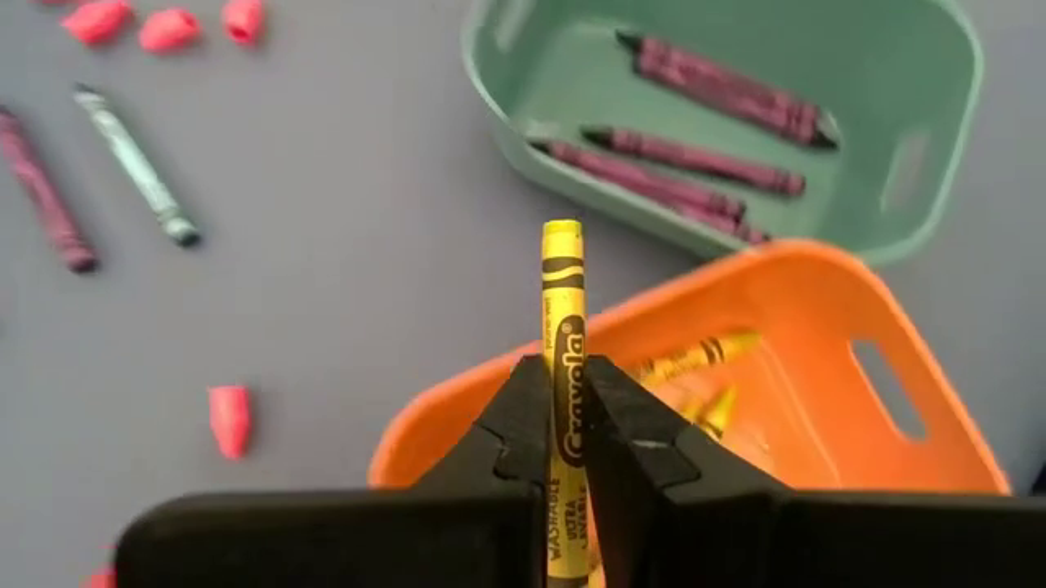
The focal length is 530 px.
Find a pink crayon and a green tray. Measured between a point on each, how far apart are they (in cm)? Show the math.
Pink crayon: pixel (626, 141), depth ≈ 22.0 cm
Green tray: pixel (876, 57), depth ≈ 19.5 cm
Difference across the image ≈ 9.1 cm
Depth difference = 22.0 - 19.5 = 2.5 cm
Straight-line distance = √(difference across the image² + depth difference²) = √(9.1² + 2.5²) = 9.4 cm
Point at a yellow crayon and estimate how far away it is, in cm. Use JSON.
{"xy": [561, 237], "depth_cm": 10.8}
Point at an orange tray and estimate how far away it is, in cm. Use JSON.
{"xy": [793, 291], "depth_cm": 17.1}
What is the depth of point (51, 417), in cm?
19.9
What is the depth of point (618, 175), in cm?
21.7
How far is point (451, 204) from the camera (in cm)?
22.0
